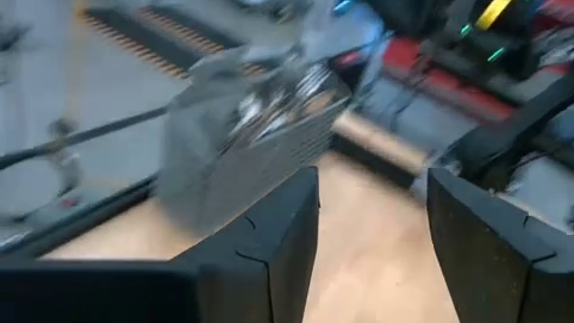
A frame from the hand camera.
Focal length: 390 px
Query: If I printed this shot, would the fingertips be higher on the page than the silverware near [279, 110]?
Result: No.
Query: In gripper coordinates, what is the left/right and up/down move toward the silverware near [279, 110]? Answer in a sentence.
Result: Shift 94 mm left and 109 mm down.
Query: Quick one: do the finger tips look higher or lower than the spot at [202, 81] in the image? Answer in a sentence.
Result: In the image, the finger tips appear lower than the spot at [202, 81].
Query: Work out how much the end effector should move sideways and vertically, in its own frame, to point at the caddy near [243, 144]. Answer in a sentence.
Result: Move the gripper 125 mm left and 126 mm down.
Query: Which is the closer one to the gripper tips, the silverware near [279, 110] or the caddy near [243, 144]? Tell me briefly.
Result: The caddy.
